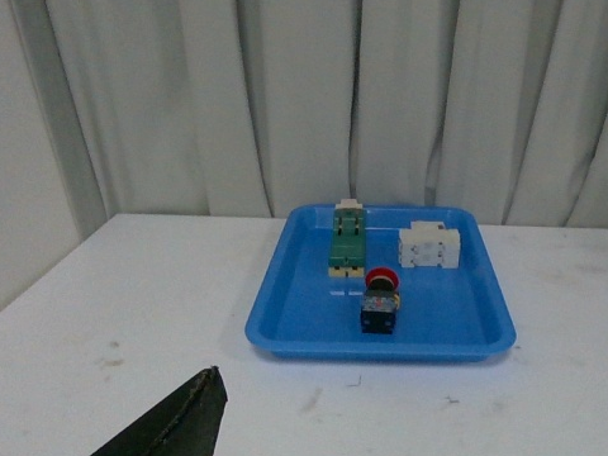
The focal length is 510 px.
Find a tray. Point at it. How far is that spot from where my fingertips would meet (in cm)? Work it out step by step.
Where the fingertips would meet: at (420, 373), depth ≈ 10.2 cm
Tray: at (288, 323), depth ≈ 54.0 cm
Forward = object depth - fingertip depth = 54.0 - 10.2 = 43.8 cm
Right of the fingertips ≈ -10.3 cm
Down from the fingertips ≈ 3.9 cm
Distance = sqrt(forward^2 + right^2 + down^2) = sqrt(43.8^2 + (-10.3)^2 + 3.9^2) = 45.2 cm
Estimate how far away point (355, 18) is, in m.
0.594
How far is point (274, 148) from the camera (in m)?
0.684
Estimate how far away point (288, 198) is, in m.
0.730
